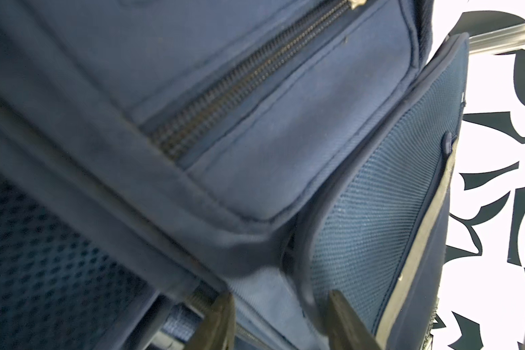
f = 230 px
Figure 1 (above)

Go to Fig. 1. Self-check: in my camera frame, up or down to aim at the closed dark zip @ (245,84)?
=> Up.
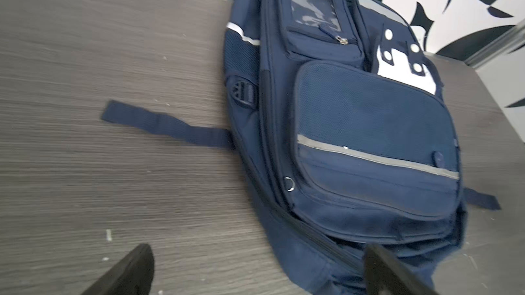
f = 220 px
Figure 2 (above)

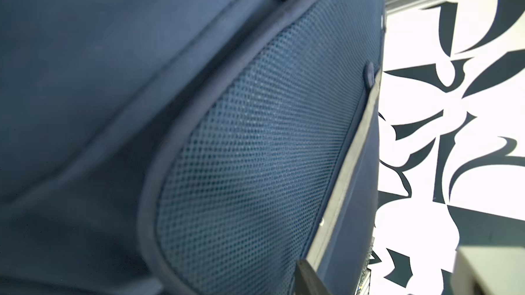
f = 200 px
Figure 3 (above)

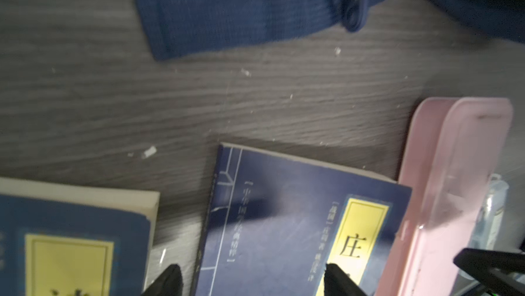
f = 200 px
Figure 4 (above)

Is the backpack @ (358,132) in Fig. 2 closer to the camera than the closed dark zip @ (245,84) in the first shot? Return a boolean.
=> False
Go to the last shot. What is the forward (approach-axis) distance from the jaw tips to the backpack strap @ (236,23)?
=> ~46 mm.
